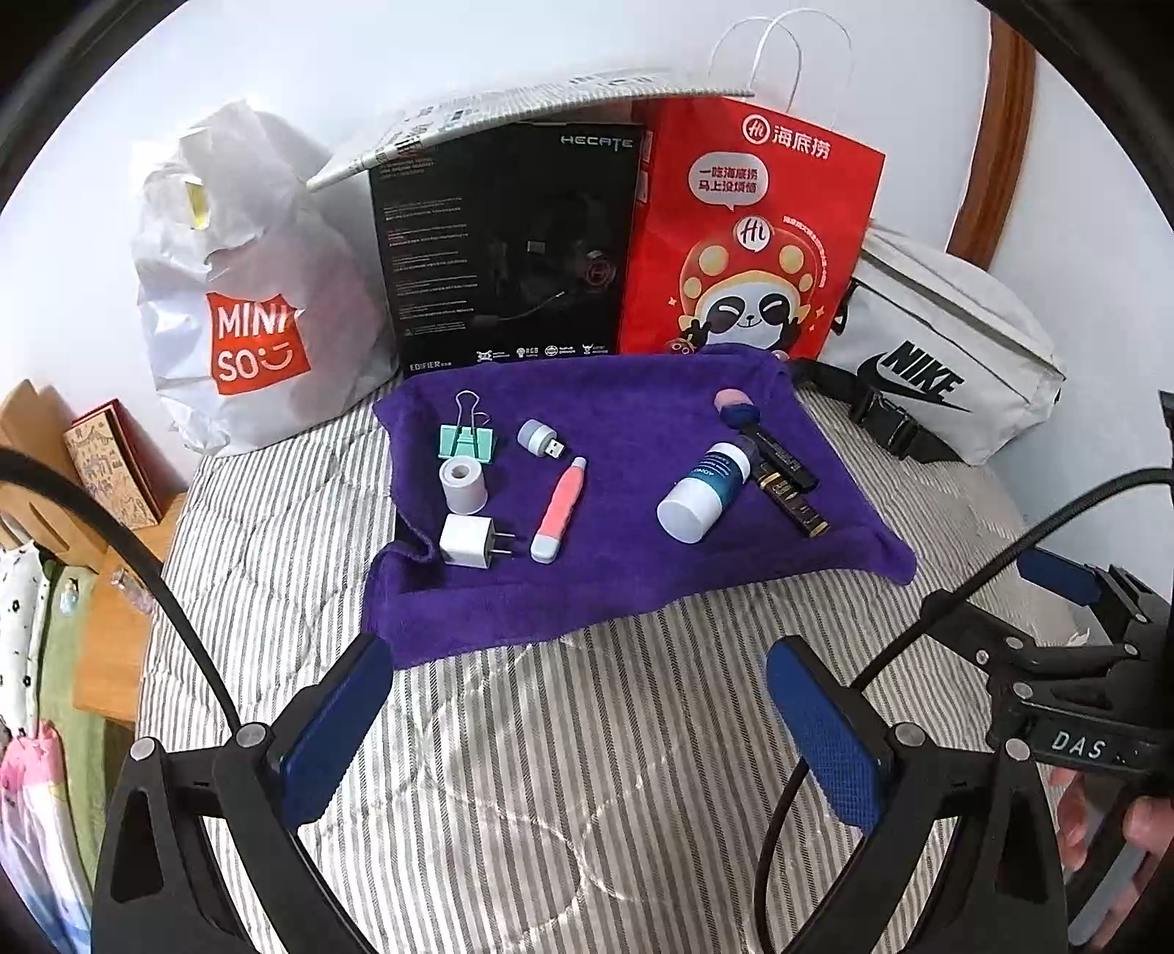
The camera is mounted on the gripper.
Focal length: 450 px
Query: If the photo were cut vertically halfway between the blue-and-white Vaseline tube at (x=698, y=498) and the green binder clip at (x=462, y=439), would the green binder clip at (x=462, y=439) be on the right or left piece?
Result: Left
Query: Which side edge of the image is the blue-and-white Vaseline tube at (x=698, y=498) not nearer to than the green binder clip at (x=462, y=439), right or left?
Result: Left
